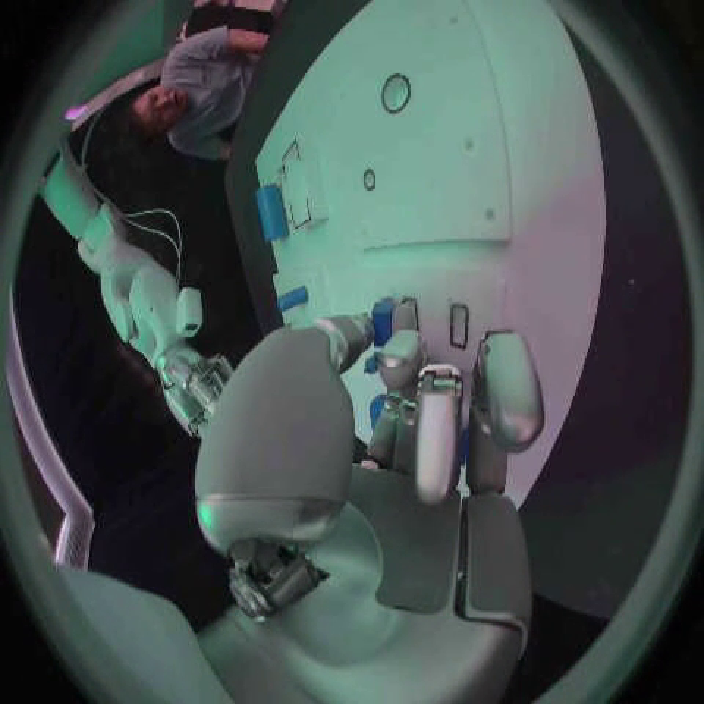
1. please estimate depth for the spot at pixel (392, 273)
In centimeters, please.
It's 14.4 centimeters away.
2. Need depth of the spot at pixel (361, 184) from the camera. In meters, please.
Roughly 0.129 meters.
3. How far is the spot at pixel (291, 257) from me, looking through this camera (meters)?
Roughly 0.256 meters.
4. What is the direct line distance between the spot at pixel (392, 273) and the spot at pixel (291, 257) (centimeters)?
Close to 17.2 centimeters.
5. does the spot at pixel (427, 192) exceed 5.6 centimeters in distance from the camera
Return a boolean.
True
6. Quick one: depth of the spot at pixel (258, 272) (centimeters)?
It's about 40.0 centimeters away.
